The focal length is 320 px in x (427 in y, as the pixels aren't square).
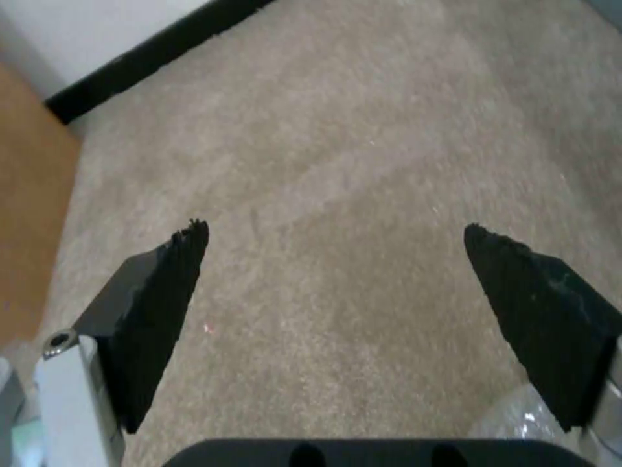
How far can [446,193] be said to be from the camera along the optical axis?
0.35m

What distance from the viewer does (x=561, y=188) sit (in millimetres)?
319

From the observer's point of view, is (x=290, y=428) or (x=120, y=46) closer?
(x=290, y=428)

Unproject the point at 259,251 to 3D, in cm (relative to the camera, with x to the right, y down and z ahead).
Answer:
(-6.5, 1.7, 39.6)

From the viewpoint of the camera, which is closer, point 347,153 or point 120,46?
point 347,153

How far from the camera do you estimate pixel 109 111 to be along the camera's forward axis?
0.65 meters

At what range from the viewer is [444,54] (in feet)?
1.45

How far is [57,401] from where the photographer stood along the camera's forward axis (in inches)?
2.33

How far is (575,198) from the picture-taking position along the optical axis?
0.31 metres

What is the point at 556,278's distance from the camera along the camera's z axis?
3.26 inches

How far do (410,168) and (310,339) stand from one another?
0.634 ft

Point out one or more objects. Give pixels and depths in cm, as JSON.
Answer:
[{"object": "bottle", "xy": [512, 416], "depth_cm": 25.4}]

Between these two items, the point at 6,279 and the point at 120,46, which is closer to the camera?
the point at 6,279

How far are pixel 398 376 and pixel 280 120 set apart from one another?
32.6cm

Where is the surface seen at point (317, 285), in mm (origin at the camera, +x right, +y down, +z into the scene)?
(7, 44, 354)

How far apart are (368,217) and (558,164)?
202 millimetres

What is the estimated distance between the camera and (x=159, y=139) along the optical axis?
0.56 metres

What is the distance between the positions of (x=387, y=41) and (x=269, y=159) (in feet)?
0.76
